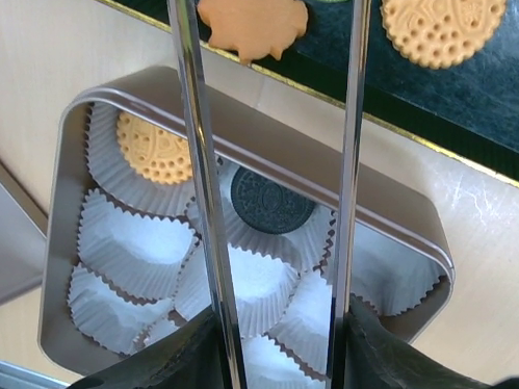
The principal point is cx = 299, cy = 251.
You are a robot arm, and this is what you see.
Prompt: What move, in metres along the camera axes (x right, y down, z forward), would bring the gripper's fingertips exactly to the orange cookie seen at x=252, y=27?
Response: -0.013, -0.108, 0.013

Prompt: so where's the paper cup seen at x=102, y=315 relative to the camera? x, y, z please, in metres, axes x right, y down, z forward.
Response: -0.134, 0.043, 0.277

